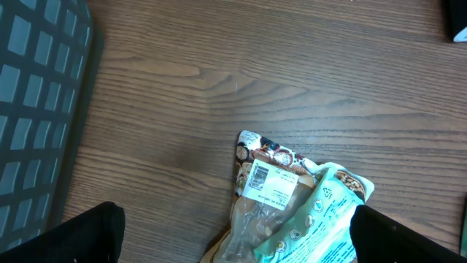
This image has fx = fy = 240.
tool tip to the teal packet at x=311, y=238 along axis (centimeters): 8.4
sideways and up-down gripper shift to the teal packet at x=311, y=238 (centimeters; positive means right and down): [7.3, 11.4]
